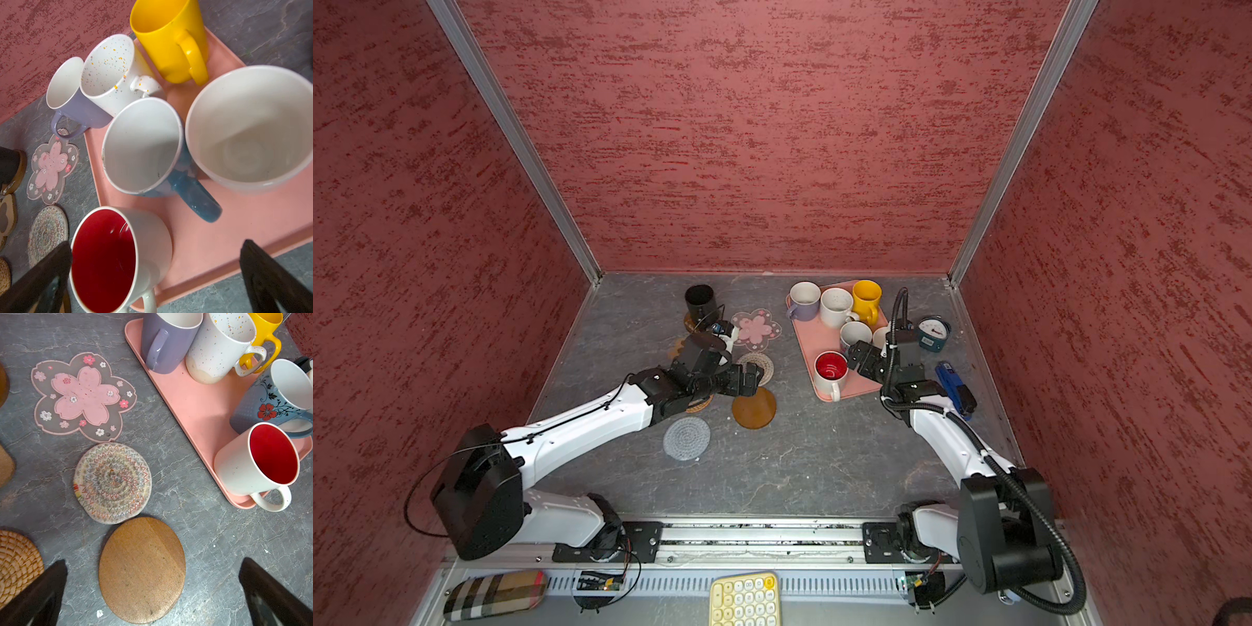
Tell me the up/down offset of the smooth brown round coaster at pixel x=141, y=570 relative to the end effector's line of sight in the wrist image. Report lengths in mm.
113 down
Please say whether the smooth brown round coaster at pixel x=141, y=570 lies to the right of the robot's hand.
Nope
